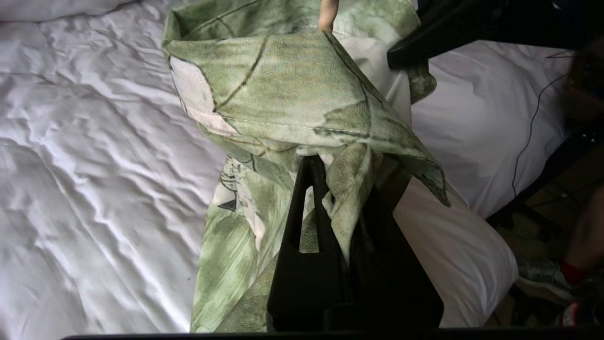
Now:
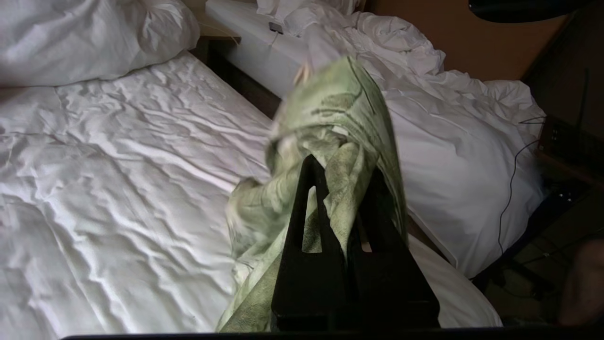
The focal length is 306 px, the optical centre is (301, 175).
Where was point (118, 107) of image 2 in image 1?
[109, 45]
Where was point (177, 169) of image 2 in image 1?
[178, 110]
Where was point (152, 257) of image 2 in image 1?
[157, 198]
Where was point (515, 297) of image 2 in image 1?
[522, 240]
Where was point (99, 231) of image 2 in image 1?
[100, 173]
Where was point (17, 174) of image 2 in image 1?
[7, 115]
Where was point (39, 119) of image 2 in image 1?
[24, 58]
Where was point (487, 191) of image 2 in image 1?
[504, 132]
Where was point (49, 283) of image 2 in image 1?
[54, 225]
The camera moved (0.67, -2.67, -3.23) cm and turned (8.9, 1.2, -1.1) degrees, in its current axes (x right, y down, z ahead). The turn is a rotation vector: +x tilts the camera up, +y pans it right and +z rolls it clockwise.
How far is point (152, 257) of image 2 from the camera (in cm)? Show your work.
In image 1: (157, 198)
Lens distortion: small
Corrected for the turn = (157, 198) rotated by (-8.9, -1.2, 1.1) degrees = (145, 244)
Shift in y = 244 - 257 = -13 px
Pixels from centre = 244 - 175 = 69 px
Depth = (focal length * move down - pixels from centre * move ahead) / shift = (306 * (-2.67) - 69 * (-3.23)) / (-13) = (-817.02 - (-222.87)) / (-13) = -594.15 / (-13) = 45.7 cm
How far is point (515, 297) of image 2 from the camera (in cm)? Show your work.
In image 1: (522, 240)
Lens distortion: small
Corrected for the turn = (522, 240) rotated by (-8.9, -1.2, 1.1) degrees = (521, 295)
Shift in x = 521 - 515 = 6 px, too small to triangulate
Depth by eye ≈ 142.9 cm
